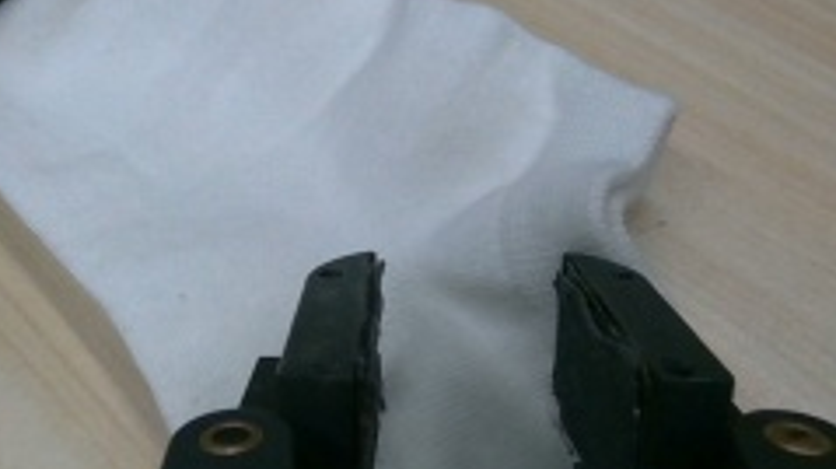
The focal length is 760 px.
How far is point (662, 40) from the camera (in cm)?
14.5
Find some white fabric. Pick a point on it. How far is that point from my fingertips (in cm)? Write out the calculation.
Where the fingertips would meet: pixel (464, 313), depth ≈ 11.2 cm
White fabric: pixel (239, 117), depth ≈ 12.7 cm
Forward = object depth − fingertip depth = 12.7 − 11.2 = 1.5 cm
Right of the fingertips ≈ -3.6 cm
Down from the fingertips ≈ -3.2 cm
Distance = √(forward² + right² + down²) = √(1.5² + (-3.6)² + (-3.2)²) = 5.0 cm
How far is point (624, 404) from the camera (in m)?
0.07
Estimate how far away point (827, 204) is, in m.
0.13
